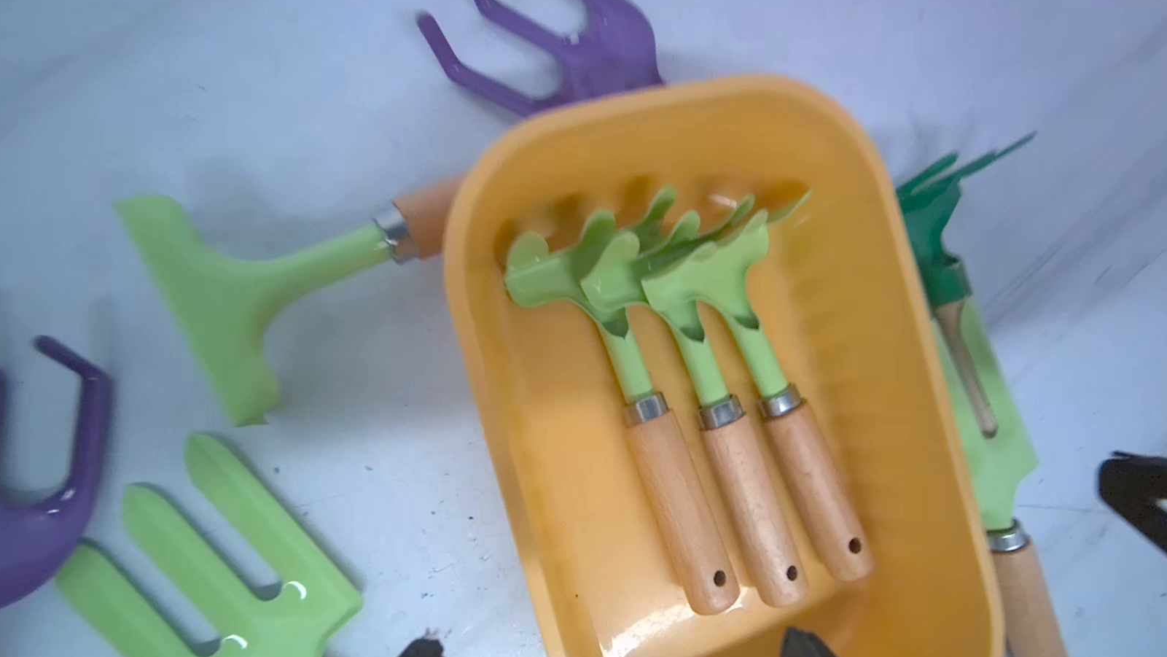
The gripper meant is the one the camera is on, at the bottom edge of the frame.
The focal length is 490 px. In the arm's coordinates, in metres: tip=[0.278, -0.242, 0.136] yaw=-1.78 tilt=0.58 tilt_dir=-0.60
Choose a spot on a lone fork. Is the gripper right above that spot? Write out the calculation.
Lone fork: at (220, 582)
Where the gripper would land: (549, 561)
Gap right in the image ≈ -0.115 m
Gap up in the image ≈ -0.016 m
Image right, in the arm's axes = (cos(yaw), sin(yaw)) = (cos(-1.78), sin(-1.78)) = (-0.208, -0.978)
Image up, in the arm's axes = (-sin(yaw), cos(yaw)) = (0.978, -0.208)
Move = gap right × image right + gap up × image up = -0.115 × (-0.208, -0.978) + (-0.016) × (0.978, -0.208) = (0.008, 0.116) m
New position = tip + move = (0.278, -0.242) + (0.008, 0.116) = (0.286, -0.126) m
Distance to move = √(0.008² + 0.116²) = 0.116 m
Lined up (within 0.02 m)? 0.116 ≥ 0.02, so no
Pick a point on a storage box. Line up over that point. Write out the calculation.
Storage box: at (559, 468)
Where the gripper would land: (549, 561)
Gap right in the image ≈ 0.013 m
Gap up in the image ≈ 0.021 m
Image right, in the arm's axes = (cos(yaw), sin(yaw)) = (cos(-1.78), sin(-1.78)) = (-0.208, -0.978)
Image up, in the arm's axes = (-sin(yaw), cos(yaw)) = (0.978, -0.208)
Move = gap right × image right + gap up × image up = 0.013 × (-0.208, -0.978) + 0.021 × (0.978, -0.208) = (0.018, -0.017) m
New position = tip + move = (0.278, -0.242) + (0.018, -0.017) = (0.296, -0.259) m
Distance to move = √(0.018² + (-0.017)²) = 0.025 m
Lined up to begin with (within 0.02 m)? 0.025 ≥ 0.02, so no
